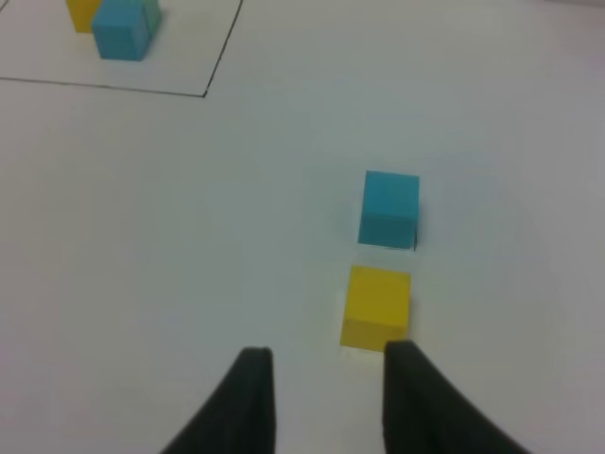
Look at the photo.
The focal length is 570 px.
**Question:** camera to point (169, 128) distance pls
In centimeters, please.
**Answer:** 53.0 cm

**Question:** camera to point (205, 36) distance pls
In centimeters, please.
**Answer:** 62.0 cm

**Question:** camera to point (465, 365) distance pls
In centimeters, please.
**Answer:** 37.6 cm

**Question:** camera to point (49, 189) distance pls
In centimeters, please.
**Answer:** 48.2 cm

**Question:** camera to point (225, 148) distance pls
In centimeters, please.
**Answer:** 51.1 cm

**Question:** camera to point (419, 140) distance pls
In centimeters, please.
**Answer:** 51.3 cm

